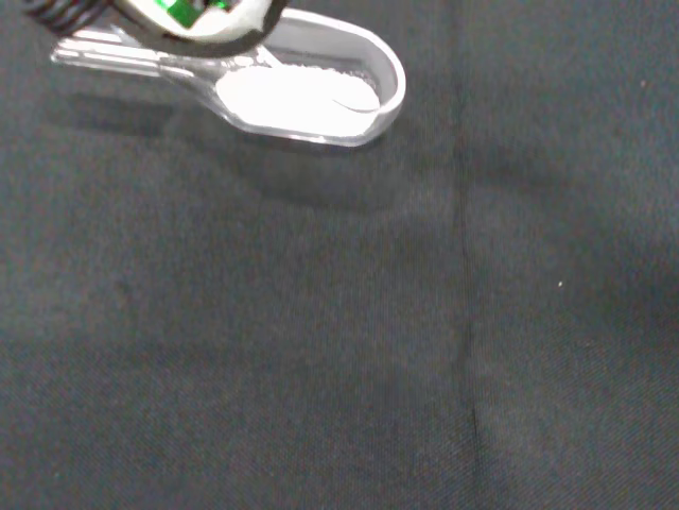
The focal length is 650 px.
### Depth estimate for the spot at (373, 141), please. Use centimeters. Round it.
20

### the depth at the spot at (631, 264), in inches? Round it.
7

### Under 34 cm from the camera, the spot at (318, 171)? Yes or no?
Yes.

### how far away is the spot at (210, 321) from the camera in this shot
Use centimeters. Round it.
16

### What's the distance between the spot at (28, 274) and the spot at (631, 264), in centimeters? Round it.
16

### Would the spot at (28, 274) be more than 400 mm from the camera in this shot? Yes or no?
No.

